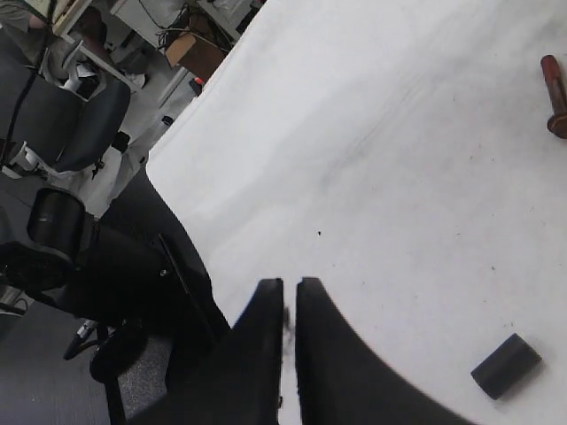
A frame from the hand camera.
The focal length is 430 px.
For this image, determine the depth of the spare sleeve at (x=506, y=366). I need it in meters.
Looks like 0.23m.
For this image, determine the depth of the surface at (x=180, y=26). I need it in meters.
Looks like 2.42m.
For this image, determine the depth of the surface at (x=81, y=106). I need it in meters.
Looks like 2.63m.
For this image, determine the depth of the surface at (x=89, y=182). I need it in meters.
Looks like 3.10m.
For this image, determine the depth of the surface at (x=91, y=153). I need it in meters.
Looks like 2.31m.
For this image, determine the depth of the surface at (x=75, y=163). I need it in meters.
Looks like 2.35m.
